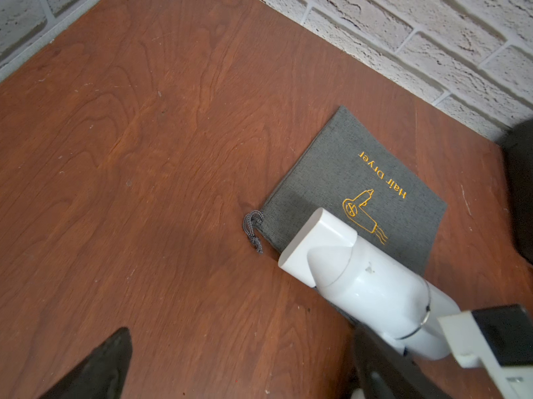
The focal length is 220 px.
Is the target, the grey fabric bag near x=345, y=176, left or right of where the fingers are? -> Right
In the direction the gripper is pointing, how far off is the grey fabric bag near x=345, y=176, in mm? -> 229 mm
